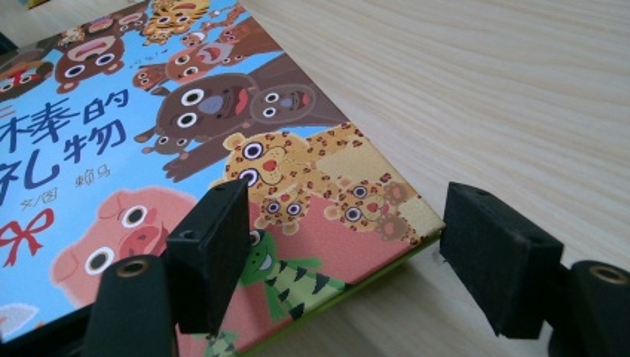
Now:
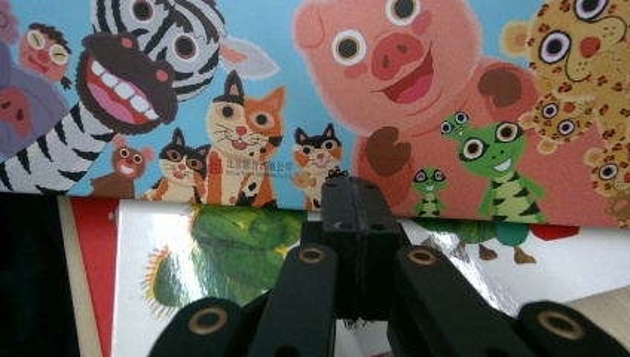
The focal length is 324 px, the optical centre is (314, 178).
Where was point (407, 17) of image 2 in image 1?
moved
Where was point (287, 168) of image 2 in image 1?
out of view
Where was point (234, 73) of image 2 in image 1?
out of view
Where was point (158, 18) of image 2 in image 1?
out of view
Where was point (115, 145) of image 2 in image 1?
out of view
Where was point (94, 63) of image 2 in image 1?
out of view
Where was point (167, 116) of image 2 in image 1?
out of view
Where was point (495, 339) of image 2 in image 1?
on the gripper
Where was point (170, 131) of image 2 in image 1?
out of view
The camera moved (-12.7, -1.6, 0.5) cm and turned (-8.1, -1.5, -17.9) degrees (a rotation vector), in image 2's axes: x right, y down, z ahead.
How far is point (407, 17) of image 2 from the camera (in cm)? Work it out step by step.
In image 1: it moved, so can't triangulate
Estimated depth ≈ 7.9 cm
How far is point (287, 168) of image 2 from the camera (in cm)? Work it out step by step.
In image 1: out of view, so can't triangulate
Estimated depth ≈ 9.3 cm
